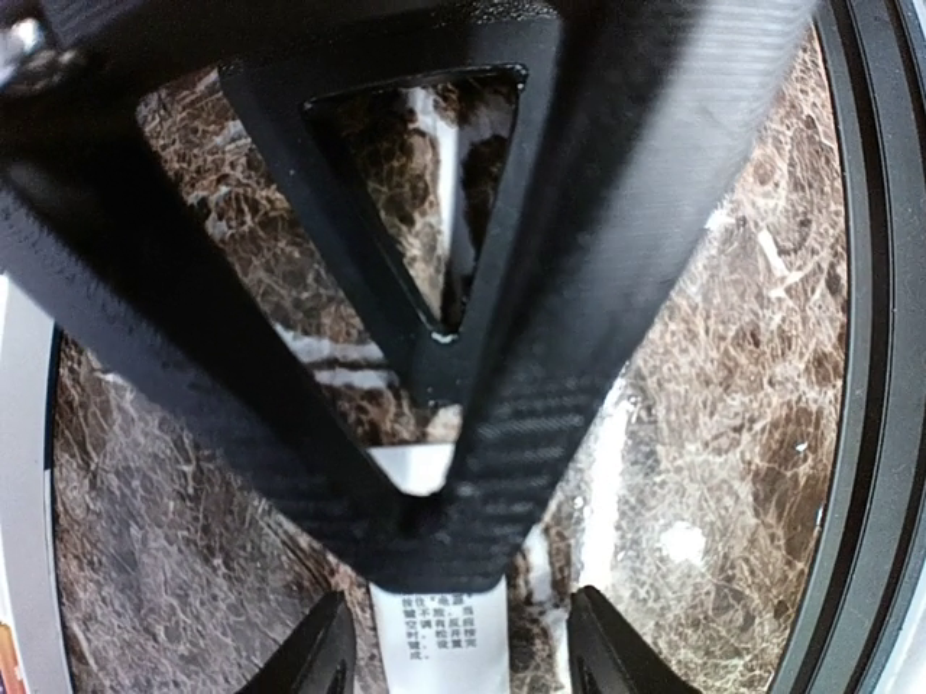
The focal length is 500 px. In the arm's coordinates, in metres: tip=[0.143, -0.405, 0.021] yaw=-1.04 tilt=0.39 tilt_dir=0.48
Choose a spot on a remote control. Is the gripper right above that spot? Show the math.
Remote control: at (442, 645)
Where the gripper would land: (461, 594)
Error right in the image ≈ -0.005 m
Error up in the image ≈ -0.014 m
Image right, in the arm's axes = (cos(yaw), sin(yaw)) = (cos(-1.04), sin(-1.04)) = (0.506, -0.862)
Image up, in the arm's axes = (-sin(yaw), cos(yaw)) = (0.862, 0.506)
Move = error right × image right + error up × image up = -0.005 × (0.506, -0.862) + (-0.014) × (0.862, 0.506) = (-0.015, -0.003) m
Target = tip + move = (0.143, -0.405) + (-0.015, -0.003) = (0.128, -0.408) m
Distance to move = √((-0.015)² + (-0.003)²) = 0.015 m
Lined up (within 0.02 m)? 0.015 < 0.02, so yes
